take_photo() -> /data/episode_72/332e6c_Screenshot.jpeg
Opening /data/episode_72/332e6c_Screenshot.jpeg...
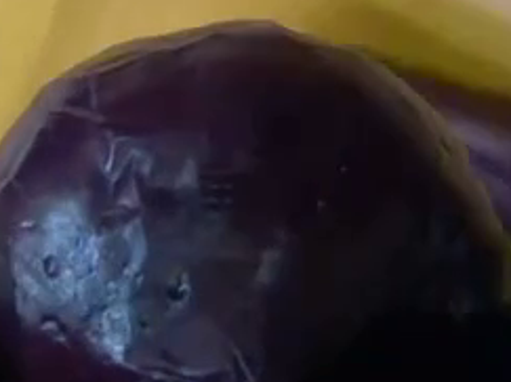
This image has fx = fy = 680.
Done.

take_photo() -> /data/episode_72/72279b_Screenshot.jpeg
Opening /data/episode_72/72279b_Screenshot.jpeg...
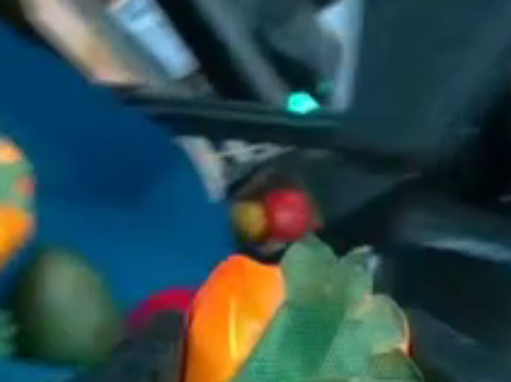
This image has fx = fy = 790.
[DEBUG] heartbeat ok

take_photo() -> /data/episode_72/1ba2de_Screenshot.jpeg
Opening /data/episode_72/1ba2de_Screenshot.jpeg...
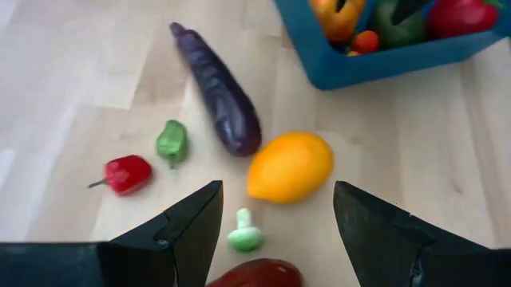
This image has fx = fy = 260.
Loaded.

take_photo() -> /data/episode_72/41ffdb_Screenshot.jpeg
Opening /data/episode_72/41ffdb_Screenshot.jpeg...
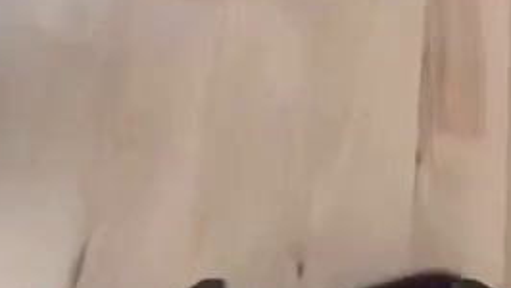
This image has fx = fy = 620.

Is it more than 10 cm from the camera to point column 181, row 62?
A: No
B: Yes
B
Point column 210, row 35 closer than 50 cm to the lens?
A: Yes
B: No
A
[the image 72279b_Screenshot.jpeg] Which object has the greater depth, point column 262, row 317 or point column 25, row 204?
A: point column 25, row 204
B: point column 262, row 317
A
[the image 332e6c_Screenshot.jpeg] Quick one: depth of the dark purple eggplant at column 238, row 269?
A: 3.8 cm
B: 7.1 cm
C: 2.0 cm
B
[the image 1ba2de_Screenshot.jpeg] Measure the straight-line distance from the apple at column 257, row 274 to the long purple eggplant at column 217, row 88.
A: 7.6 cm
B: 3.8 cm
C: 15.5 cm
C
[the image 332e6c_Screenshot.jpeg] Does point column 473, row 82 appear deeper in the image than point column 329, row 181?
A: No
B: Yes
B
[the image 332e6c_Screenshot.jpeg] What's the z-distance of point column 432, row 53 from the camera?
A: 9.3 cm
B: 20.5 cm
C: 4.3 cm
B
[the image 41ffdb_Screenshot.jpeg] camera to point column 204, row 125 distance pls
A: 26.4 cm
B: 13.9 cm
A
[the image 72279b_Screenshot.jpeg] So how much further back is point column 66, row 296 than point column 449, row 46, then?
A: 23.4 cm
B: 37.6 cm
A
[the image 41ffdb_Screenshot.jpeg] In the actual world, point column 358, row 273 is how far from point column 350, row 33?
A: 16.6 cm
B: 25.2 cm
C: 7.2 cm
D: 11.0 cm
D
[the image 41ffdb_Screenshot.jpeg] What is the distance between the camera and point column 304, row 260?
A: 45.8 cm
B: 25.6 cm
B
